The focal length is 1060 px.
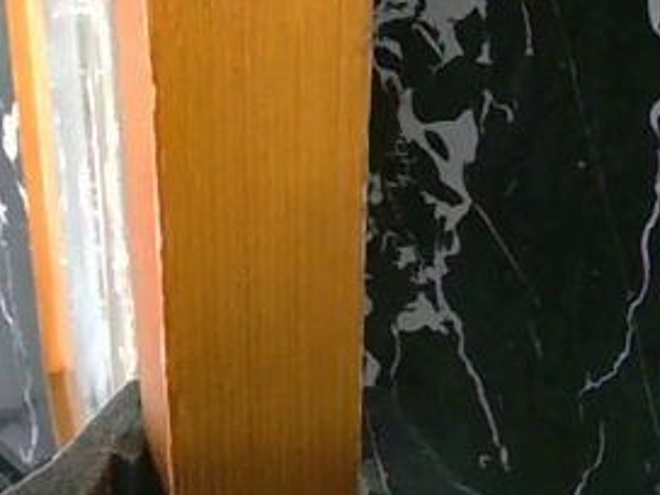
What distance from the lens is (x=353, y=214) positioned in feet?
0.324

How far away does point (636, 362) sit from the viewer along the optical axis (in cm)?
24.3

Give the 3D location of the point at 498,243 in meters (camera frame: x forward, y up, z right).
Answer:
(0.266, 0.001, 0.042)

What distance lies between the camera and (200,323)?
99mm

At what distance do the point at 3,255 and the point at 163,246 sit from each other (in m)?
0.436

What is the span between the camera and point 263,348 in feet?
0.333

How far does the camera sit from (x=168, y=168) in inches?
3.69

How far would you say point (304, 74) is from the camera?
9.3 cm

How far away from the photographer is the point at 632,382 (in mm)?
245

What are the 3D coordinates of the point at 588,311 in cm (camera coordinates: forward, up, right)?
(25.0, -1.5, 6.1)

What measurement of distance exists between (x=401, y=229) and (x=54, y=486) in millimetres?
199

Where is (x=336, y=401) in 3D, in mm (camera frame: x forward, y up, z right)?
(105, -16, 1)

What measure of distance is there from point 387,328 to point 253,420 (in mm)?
202

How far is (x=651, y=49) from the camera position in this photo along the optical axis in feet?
0.727

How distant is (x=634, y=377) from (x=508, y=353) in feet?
0.122

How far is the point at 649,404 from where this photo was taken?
24.3 centimetres
